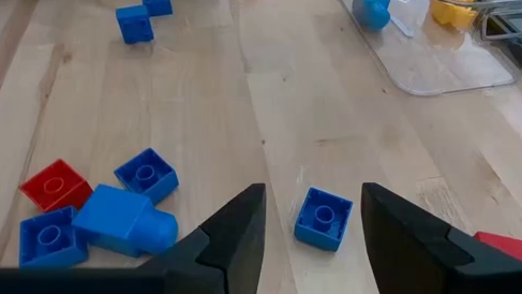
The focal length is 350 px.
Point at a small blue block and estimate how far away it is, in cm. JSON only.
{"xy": [146, 176], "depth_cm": 25.9}
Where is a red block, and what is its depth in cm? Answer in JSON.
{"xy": [58, 189], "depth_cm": 24.5}
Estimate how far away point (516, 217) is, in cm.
26.4
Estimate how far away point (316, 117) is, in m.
0.324
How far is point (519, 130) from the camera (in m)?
0.323
